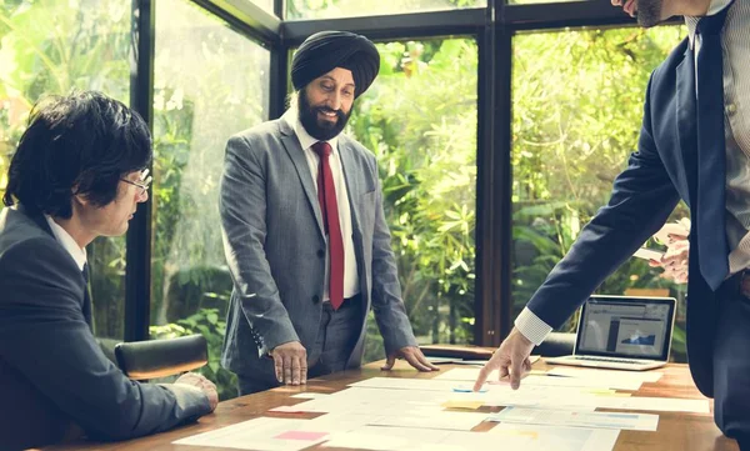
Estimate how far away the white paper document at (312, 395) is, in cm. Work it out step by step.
Endpoints: (291, 396), (329, 395)
Actual span ≈ 8.9 cm
Apparent span = √((329 - 291)² + (396 - 395)²) = 38 px
Focal length ≈ 970 px
Distance = focal length · actual span / apparent span = 970 · 8.9 / 38 = 227.2 cm
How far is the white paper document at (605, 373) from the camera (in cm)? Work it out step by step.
Endpoints: (547, 372), (662, 376)
Actual span ≈ 34.7 cm
Apparent span = √((662 - 547)² + (376 - 372)²) = 115 px
Distance = focal length · actual span / apparent span = 970 · 34.7 / 115 = 292.7 cm
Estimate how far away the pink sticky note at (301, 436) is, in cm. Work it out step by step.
Endpoints: (278, 434), (324, 436)
Actual span ≈ 8.0 cm
Apparent span = √((324 - 278)² + (436 - 434)²) = 46 px
Distance = focal length · actual span / apparent span = 970 · 8.0 / 46 = 168.7 cm
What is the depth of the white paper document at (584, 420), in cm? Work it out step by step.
Endpoints: (493, 414), (658, 422)
Actual span ≈ 33.1 cm
Apparent span = √((658 - 493)² + (422 - 414)²) = 165 px
Distance = focal length · actual span / apparent span = 970 · 33.1 / 165 = 194.6 cm
